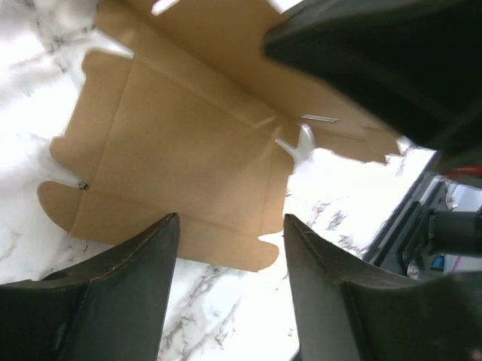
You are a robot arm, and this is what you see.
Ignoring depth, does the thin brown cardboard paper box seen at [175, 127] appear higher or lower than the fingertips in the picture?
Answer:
higher
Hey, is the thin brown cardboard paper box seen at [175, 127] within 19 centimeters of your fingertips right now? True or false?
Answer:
true
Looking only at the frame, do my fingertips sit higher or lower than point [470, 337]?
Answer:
higher
